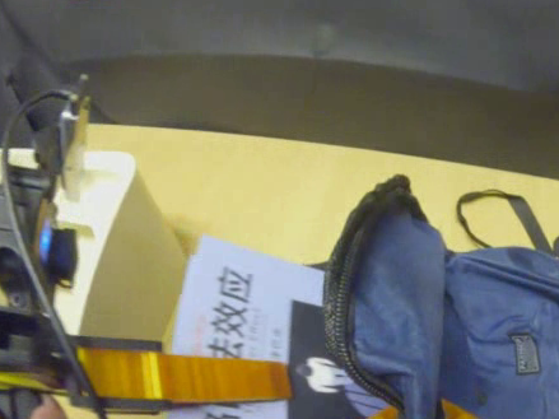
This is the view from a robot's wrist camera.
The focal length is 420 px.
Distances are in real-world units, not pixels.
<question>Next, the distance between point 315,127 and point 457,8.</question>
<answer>0.343 metres</answer>
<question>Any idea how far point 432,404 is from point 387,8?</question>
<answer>0.505 metres</answer>
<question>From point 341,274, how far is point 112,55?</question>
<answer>0.803 metres</answer>
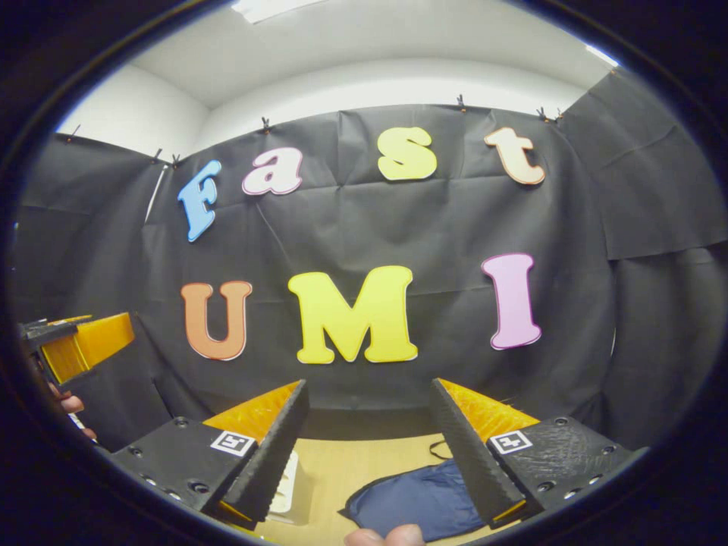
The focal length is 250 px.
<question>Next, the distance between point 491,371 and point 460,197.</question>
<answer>0.581 metres</answer>
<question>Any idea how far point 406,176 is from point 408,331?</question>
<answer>0.520 metres</answer>
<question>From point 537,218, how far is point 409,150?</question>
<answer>0.473 metres</answer>
